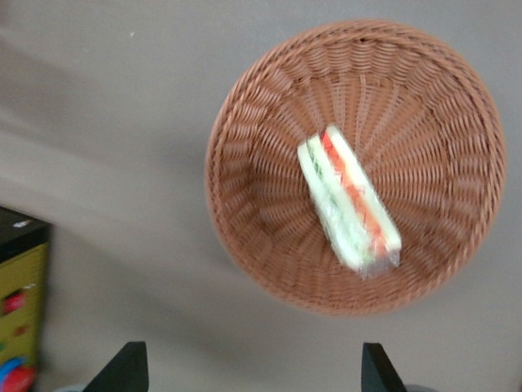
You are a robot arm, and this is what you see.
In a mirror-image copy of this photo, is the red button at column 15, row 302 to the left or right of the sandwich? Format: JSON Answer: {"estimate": "right"}
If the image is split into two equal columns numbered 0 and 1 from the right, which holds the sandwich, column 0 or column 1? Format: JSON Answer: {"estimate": "column 0"}
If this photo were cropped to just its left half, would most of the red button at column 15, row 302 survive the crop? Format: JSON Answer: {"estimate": "yes"}
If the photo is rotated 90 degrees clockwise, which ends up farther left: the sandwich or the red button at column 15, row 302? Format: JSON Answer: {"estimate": "the red button"}
